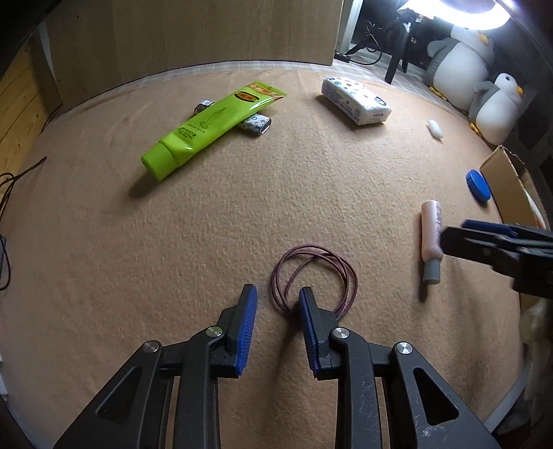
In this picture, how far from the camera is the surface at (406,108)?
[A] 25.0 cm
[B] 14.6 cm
[A]
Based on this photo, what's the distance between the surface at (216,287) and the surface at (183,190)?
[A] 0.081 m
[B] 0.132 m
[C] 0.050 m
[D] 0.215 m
[A]
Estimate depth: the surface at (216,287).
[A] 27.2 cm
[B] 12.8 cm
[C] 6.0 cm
[B]
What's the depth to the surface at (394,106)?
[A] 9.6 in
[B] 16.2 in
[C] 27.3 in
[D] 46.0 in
[A]
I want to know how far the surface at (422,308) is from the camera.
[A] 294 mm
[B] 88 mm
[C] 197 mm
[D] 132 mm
[D]
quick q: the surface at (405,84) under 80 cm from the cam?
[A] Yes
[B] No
[A]
